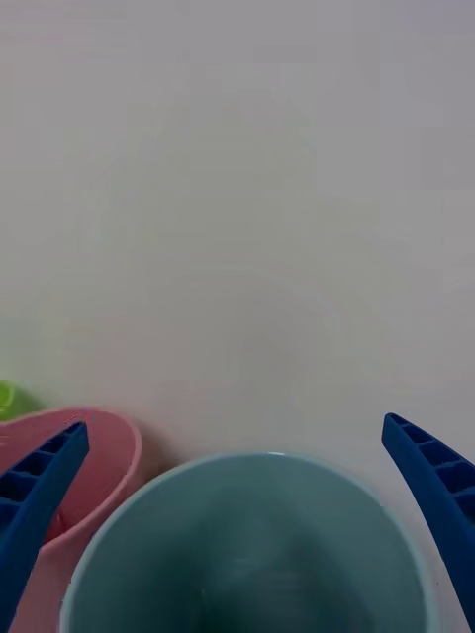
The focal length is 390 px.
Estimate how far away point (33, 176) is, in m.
0.301
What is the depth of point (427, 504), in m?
0.103
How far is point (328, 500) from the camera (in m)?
0.236
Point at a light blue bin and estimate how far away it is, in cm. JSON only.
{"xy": [264, 541], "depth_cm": 26.6}
